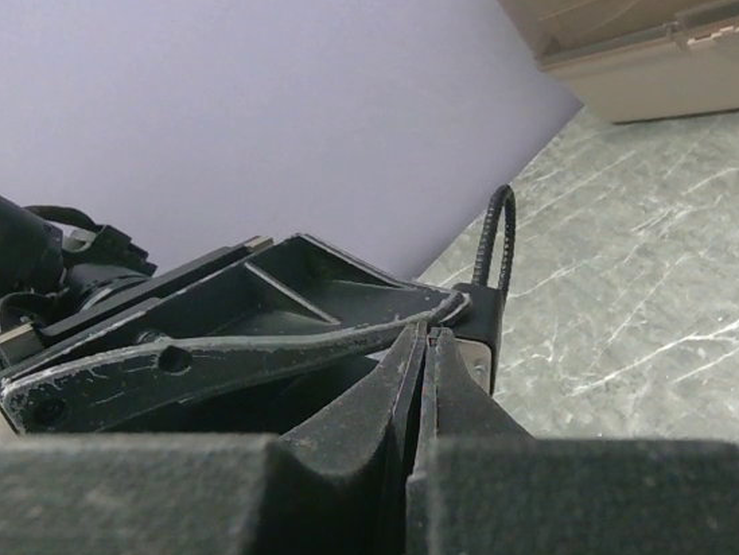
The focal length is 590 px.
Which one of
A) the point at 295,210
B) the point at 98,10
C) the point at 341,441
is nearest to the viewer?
the point at 341,441

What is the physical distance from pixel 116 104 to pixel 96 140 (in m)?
0.046

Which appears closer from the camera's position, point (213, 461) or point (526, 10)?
point (213, 461)

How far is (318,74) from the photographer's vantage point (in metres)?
0.645

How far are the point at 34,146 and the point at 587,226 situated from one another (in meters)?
0.569

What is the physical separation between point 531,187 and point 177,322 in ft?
1.807

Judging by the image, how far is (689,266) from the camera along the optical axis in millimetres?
444

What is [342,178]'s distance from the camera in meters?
0.711

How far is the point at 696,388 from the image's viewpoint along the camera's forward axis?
39.1 centimetres

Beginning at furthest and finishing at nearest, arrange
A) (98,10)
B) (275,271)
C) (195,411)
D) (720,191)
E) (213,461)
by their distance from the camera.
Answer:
(98,10) > (720,191) > (275,271) > (195,411) > (213,461)

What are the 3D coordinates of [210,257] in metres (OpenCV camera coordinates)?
(-0.055, -0.007, 0.217)

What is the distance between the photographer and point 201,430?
7.24 inches

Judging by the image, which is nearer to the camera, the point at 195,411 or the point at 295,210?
the point at 195,411

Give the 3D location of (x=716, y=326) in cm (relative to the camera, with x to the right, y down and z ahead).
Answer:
(25.6, 3.7, 40.0)

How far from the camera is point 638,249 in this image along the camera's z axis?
19.51 inches

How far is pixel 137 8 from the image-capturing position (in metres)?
0.591

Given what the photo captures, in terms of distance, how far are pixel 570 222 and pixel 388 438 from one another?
553 millimetres

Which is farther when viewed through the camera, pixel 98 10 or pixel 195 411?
pixel 98 10

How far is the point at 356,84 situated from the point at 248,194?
7.06 inches

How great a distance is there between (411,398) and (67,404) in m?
0.114

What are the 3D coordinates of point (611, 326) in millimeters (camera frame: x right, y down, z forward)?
(207, 42, 477)

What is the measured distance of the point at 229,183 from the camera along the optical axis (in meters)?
0.696

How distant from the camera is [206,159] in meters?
0.677
